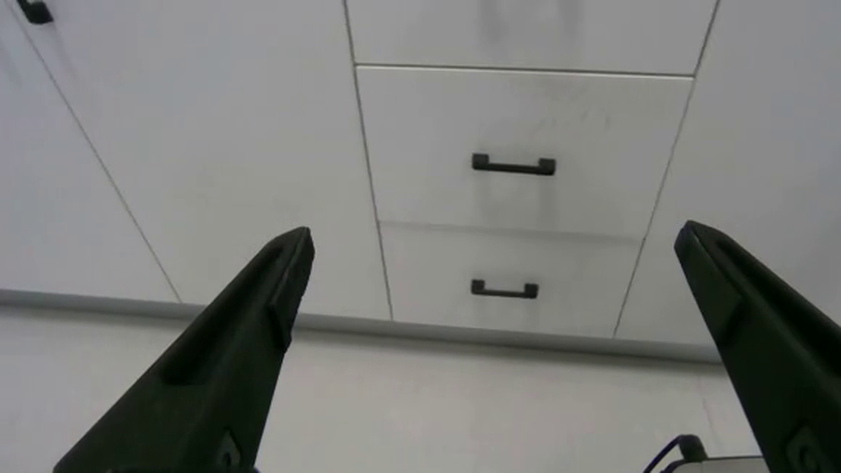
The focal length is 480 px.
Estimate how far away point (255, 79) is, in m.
0.550
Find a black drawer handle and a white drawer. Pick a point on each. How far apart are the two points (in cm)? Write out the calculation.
Black drawer handle: pixel (545, 169), depth ≈ 56.6 cm
White drawer: pixel (591, 122), depth ≈ 54.1 cm
Gap in the image plane ≈ 6.7 cm
Depth gap = 56.6 − 54.1 = 2.5 cm
Distance = √(gap in the image plane² + depth gap²) = √(6.7² + 2.5²) = 7.2 cm
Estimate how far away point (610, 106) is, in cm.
52.8
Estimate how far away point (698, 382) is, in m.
0.820
